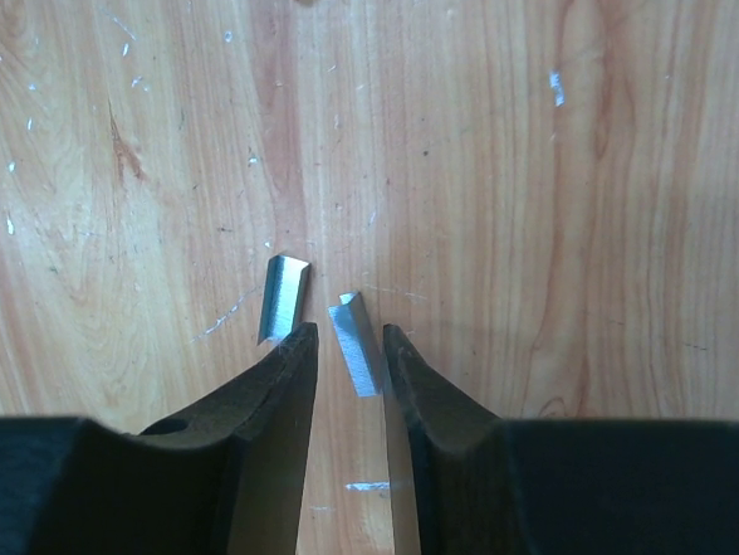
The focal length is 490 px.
Question: distance camera the point at (130, 123)
Answer in inches.
Answer: 6.9 in or so.

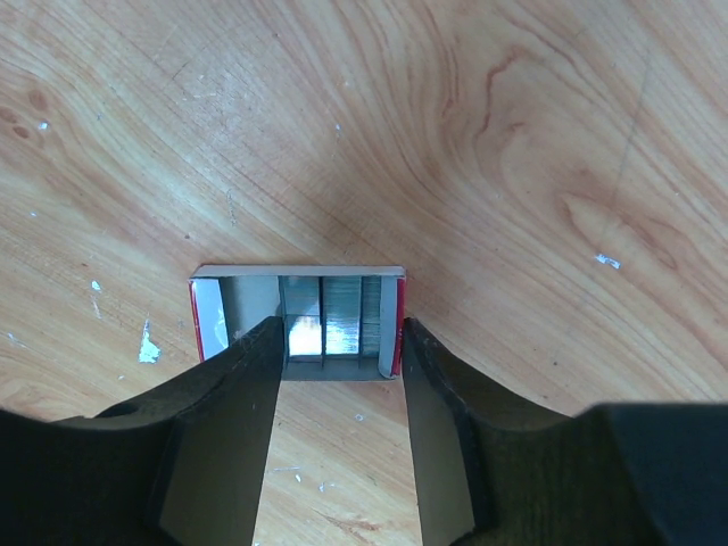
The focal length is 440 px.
Question: distance camera the point at (59, 40)
Answer in inches.
Answer: 4.7 in or so.

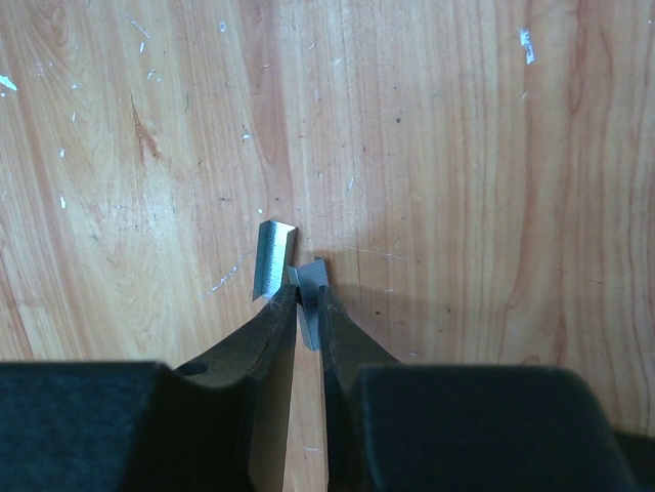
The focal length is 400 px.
Question: distance camera the point at (614, 26)
Answer in inches.
Answer: 4.1 in or so.

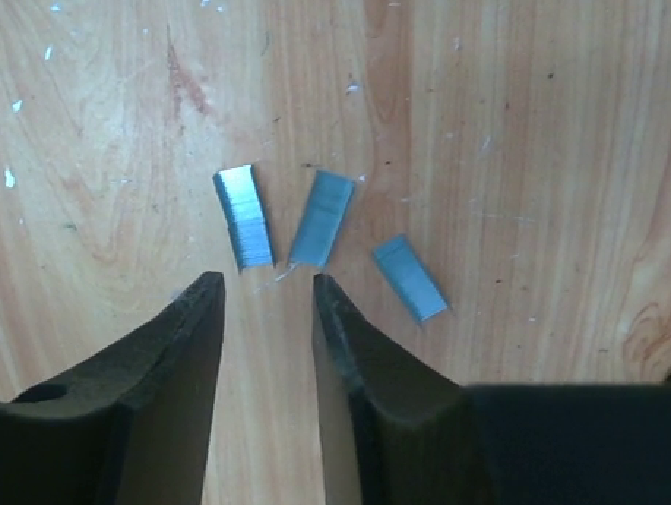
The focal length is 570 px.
Question: distance camera the point at (243, 211)
Answer in inches.
Answer: 7.5 in or so.

